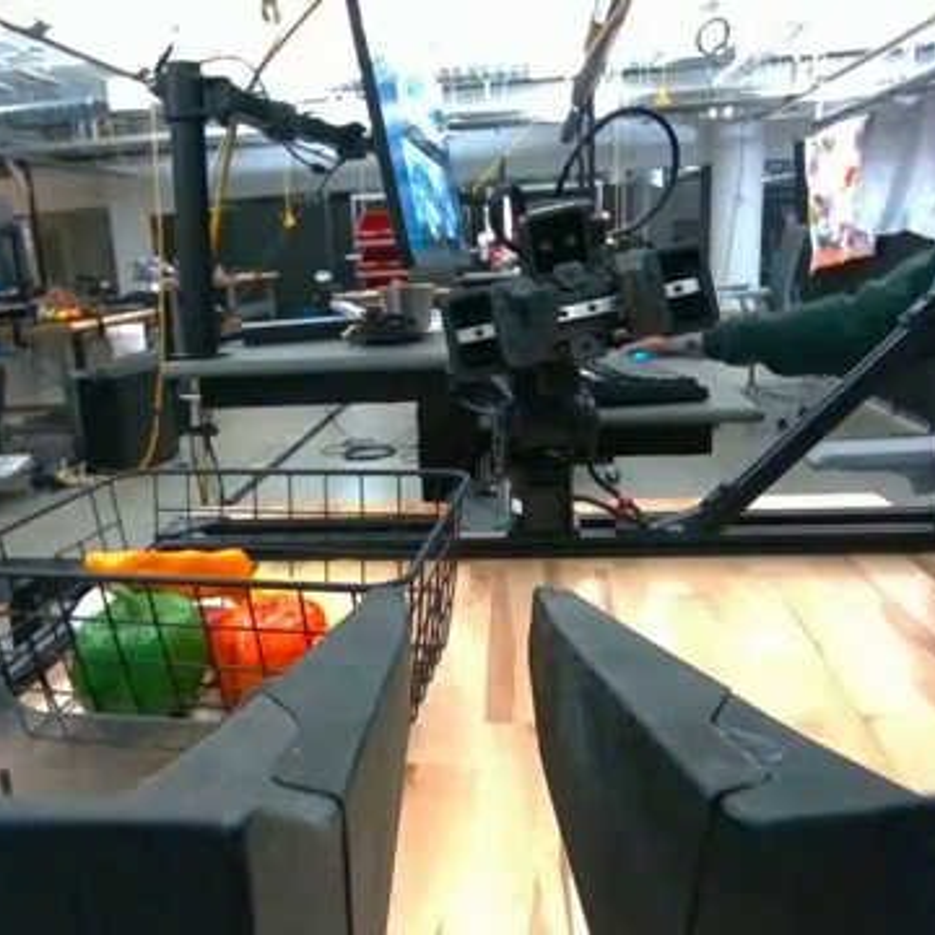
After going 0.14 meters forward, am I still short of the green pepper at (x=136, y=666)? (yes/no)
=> Yes
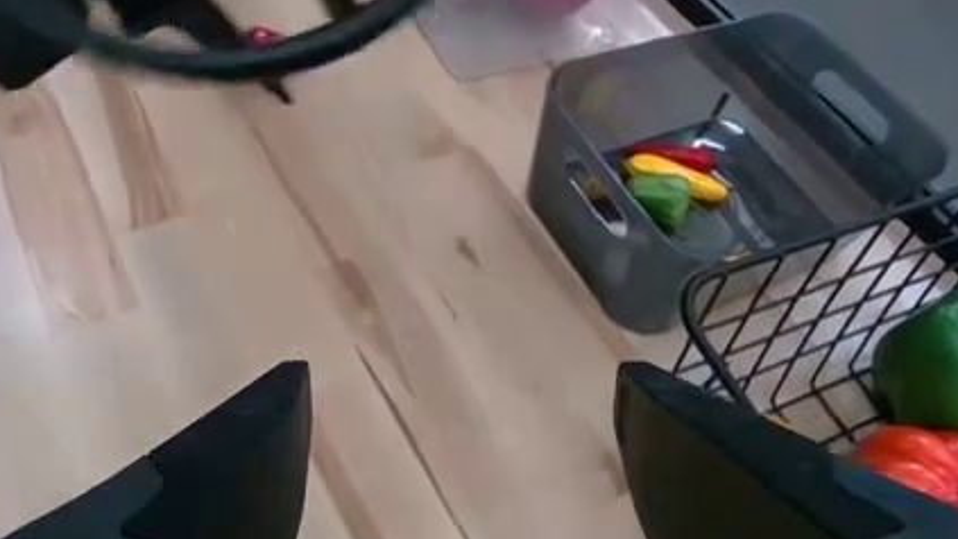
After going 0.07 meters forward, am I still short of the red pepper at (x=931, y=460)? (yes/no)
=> Yes
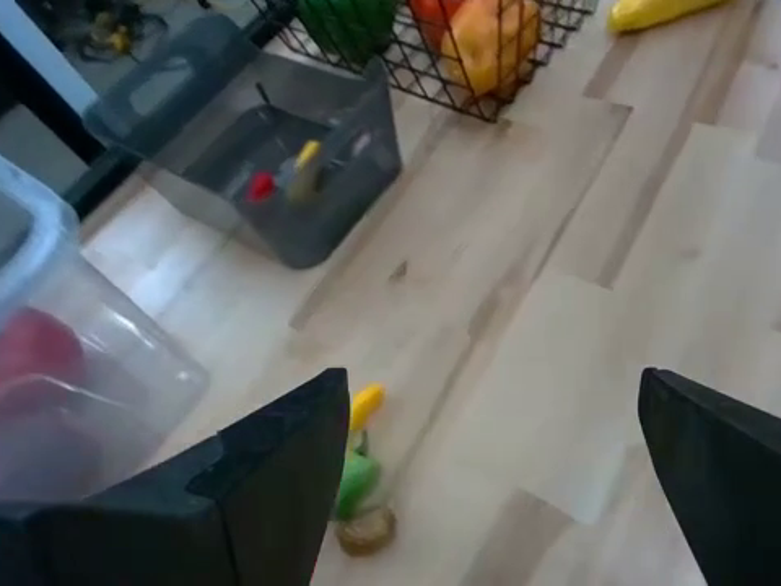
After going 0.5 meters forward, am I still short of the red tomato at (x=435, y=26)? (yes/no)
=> No
